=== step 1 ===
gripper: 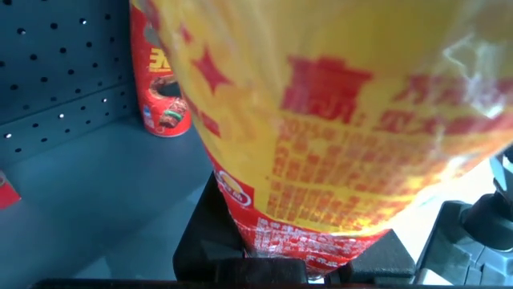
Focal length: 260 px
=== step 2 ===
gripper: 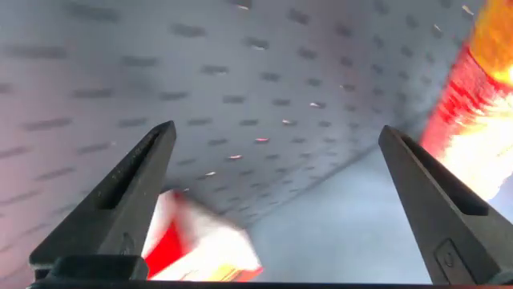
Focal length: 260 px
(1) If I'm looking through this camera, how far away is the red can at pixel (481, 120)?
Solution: 14.3 cm
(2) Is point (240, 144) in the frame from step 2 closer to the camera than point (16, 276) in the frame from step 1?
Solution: yes
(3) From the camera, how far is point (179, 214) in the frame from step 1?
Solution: 29.5 cm
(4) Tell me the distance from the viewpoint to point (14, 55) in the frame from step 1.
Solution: 23.0 cm
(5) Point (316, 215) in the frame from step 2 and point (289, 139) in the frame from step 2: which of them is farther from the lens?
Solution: point (316, 215) in the frame from step 2
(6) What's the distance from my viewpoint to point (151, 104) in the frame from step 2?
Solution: 13.0 cm
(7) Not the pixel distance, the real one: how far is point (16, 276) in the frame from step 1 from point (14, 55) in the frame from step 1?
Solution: 19.5 cm
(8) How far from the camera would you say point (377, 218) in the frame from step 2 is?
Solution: 25.4 cm
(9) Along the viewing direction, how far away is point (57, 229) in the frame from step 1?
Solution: 25.7 cm
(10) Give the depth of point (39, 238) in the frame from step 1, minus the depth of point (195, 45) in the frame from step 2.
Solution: 13.0 cm
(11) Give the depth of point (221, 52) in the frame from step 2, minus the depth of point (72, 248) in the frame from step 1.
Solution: -12.1 cm
